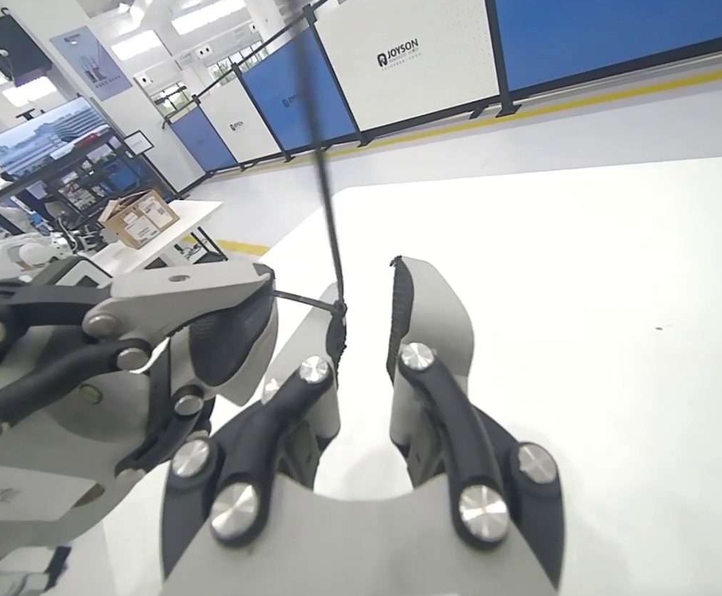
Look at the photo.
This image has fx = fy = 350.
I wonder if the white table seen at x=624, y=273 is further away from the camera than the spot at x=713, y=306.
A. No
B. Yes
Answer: B
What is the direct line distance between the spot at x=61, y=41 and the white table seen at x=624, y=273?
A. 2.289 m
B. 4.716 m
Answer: B
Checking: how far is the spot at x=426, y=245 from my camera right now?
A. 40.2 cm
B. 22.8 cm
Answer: A
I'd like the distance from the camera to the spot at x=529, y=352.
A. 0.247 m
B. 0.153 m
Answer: A
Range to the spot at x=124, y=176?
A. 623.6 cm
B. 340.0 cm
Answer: B
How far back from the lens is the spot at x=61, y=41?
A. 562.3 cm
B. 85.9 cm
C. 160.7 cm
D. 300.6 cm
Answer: D
